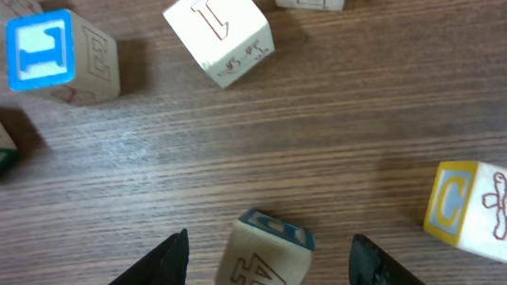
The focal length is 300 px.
If you swept your eyes up from the bottom edge of the picture, which of the yellow-edged turtle cube located at (x=496, y=215) or the pale cube located at (x=218, y=27) would you come to first? the yellow-edged turtle cube
If the camera image were flipped horizontally, on which side of the blue-faced cube located at (x=62, y=56) would the pale cube located at (x=218, y=27) appear, left or right? left
In a left-right flipped copy of this picture, which side would the yellow-edged turtle cube located at (x=496, y=215) be on relative to the pale cube located at (x=218, y=27), right or left? left
Sliding a ruler held flat across the picture from its bottom edge upward, which of the yellow-edged turtle cube located at (x=496, y=215) or the blue-faced cube located at (x=62, y=56) does the ruler reach first? the yellow-edged turtle cube
Poking the yellow-edged turtle cube located at (x=496, y=215) so it moves toward the image's vertical centre line: left or right side? right
